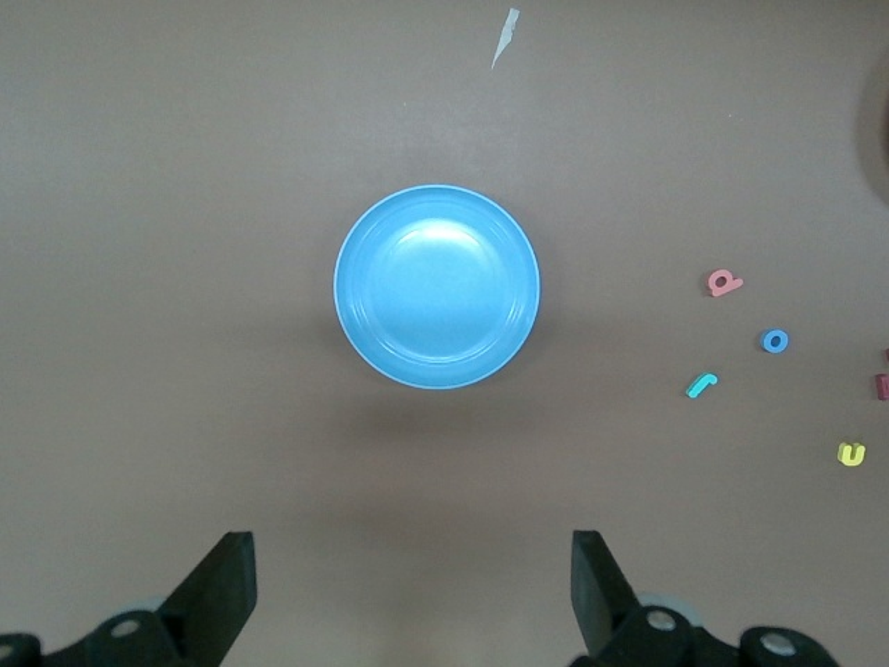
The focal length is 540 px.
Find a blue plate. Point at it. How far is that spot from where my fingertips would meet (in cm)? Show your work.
Where the fingertips would meet: at (415, 543), depth ≈ 16.4 cm
Blue plate: at (435, 286), depth ≈ 53.8 cm
Forward = object depth − fingertip depth = 53.8 − 16.4 = 37.4 cm
Right of the fingertips ≈ -0.3 cm
Down from the fingertips ≈ -11.5 cm
Total distance = √(forward² + right² + down²) = √(37.4² + (-0.3)² + (-11.5)²) = 39.1 cm
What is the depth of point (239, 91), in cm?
50.6
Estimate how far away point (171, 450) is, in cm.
58.0
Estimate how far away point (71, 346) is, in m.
0.557
